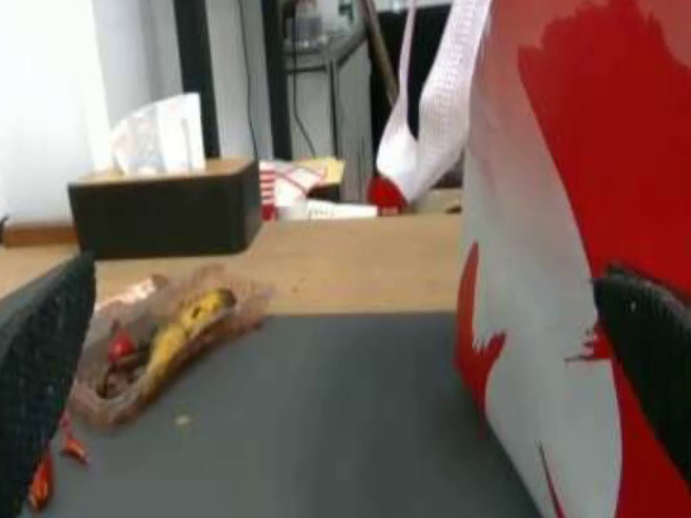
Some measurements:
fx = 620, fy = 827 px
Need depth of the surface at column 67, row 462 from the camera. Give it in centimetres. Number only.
42.7
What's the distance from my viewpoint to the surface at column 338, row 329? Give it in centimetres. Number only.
56.3
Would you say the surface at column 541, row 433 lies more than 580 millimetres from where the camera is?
No
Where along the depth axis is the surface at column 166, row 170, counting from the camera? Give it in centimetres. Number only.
76.6
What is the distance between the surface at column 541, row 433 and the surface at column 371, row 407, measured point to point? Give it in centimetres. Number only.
17.2
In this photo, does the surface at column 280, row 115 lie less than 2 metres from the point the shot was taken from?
Yes
